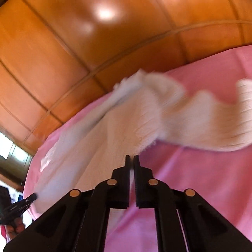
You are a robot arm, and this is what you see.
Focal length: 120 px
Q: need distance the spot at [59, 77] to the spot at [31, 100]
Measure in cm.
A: 26.7
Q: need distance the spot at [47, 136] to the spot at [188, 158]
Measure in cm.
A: 92.1
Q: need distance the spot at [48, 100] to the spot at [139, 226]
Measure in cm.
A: 69.7
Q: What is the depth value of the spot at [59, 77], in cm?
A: 48.0
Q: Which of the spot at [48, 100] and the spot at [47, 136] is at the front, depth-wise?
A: spot at [48, 100]
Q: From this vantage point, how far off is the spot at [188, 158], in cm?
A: 19.1
